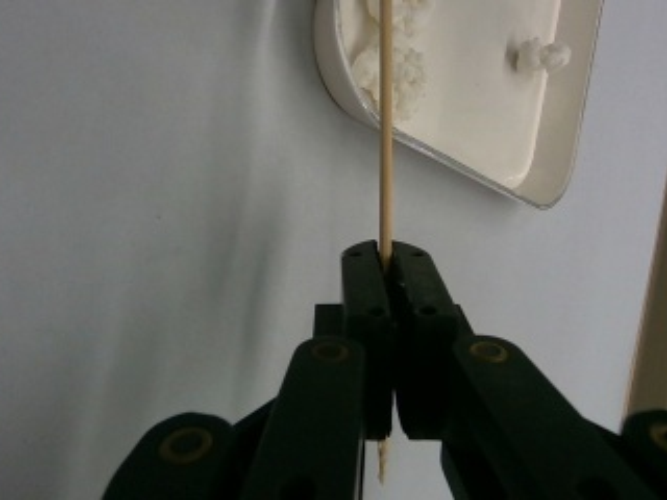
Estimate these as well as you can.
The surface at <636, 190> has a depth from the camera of 13 inches.
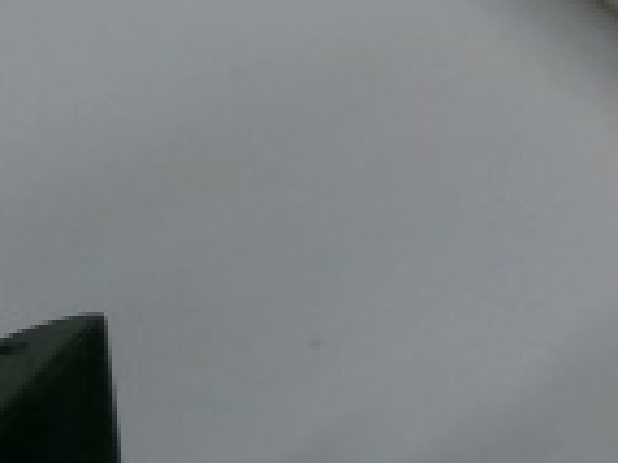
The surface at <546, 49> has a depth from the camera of 7 inches.
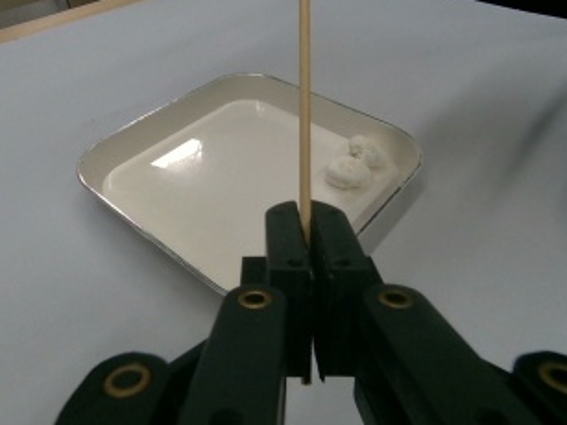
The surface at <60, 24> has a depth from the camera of 15 inches.
